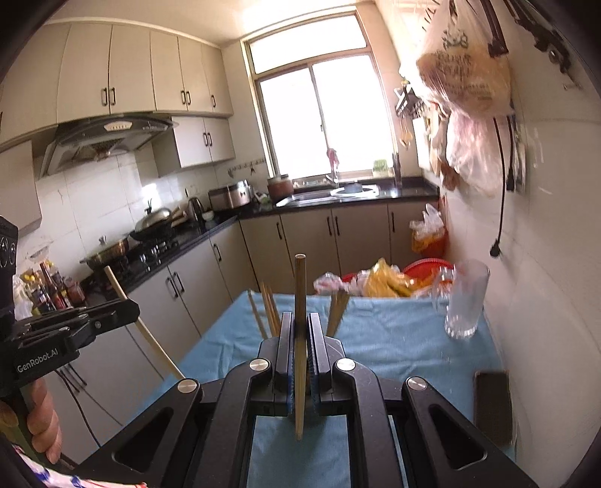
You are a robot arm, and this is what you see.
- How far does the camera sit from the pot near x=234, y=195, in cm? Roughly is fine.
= 166
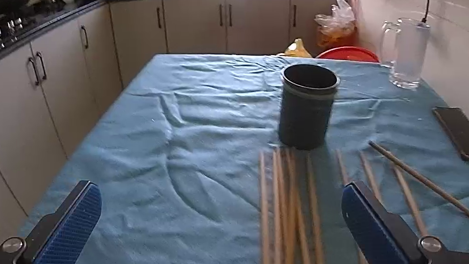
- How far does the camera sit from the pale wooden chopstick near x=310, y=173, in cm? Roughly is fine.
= 35
